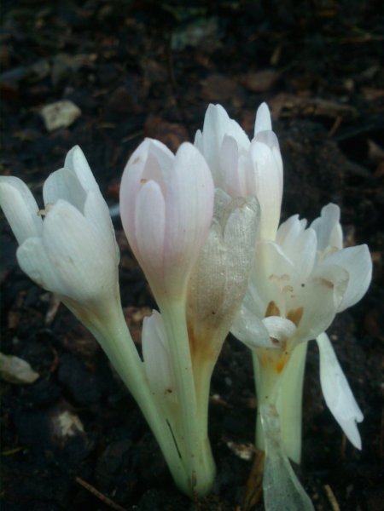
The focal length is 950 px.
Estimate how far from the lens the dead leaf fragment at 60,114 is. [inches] 22.3 in
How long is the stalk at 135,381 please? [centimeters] 7.3 cm
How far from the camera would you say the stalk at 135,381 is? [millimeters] 308 mm
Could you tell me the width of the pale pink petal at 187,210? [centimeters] 1.3 cm
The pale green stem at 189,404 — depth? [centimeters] 30.4 cm
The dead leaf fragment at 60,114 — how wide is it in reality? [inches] 0.6 in
